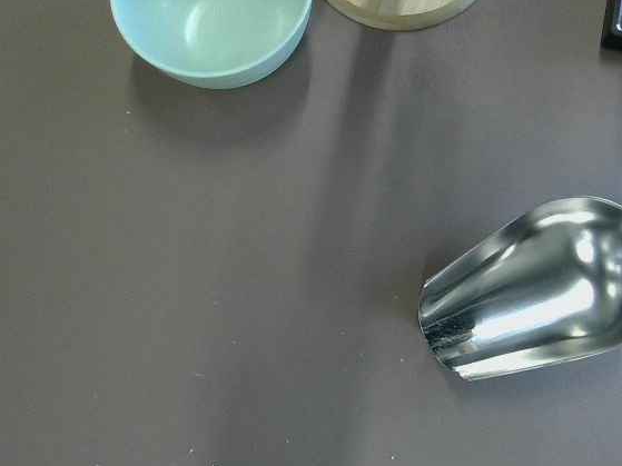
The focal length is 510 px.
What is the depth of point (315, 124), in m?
0.375
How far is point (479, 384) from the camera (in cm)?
34.4
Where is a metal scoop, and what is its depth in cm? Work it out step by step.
Pixel: (546, 287)
Endpoints: (552, 202), (585, 356)
Size in pixels = √((585 - 552)² + (356 - 202)²) = 157 px
Actual size ≈ 10.0 cm
Depth = focal length × actual size / size in pixels = 510 × 10.0 / 157 = 32.5 cm
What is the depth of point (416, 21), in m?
0.379
